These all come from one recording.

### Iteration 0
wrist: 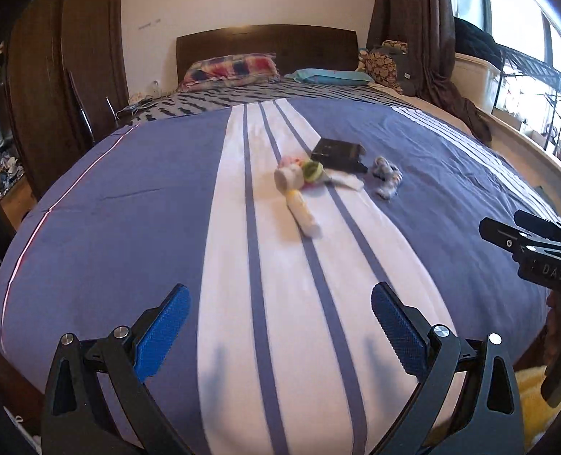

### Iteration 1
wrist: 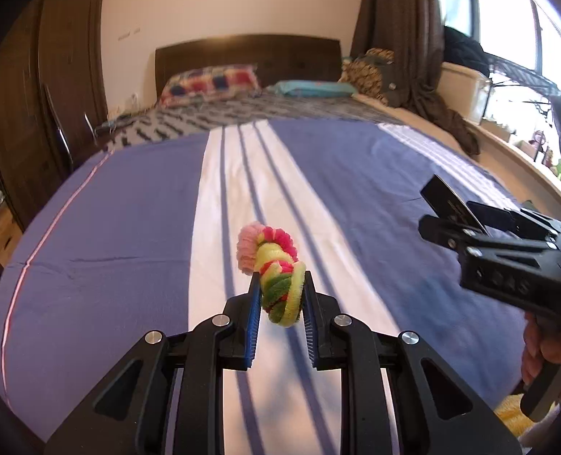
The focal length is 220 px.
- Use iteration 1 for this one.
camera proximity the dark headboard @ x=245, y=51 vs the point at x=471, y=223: The point at x=471, y=223
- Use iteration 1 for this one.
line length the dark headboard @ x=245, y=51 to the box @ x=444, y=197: 176.5 cm
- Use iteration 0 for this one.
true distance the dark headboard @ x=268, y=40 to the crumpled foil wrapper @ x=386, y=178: 170.5 cm
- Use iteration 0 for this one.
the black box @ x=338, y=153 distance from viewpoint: 31.2 cm
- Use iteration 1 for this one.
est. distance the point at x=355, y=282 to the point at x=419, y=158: 52.6 cm
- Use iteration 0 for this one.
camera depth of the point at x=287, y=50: 133.7 cm
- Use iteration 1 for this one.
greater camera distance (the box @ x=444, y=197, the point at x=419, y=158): The point at x=419, y=158
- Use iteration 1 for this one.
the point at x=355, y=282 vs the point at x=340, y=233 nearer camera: The point at x=355, y=282
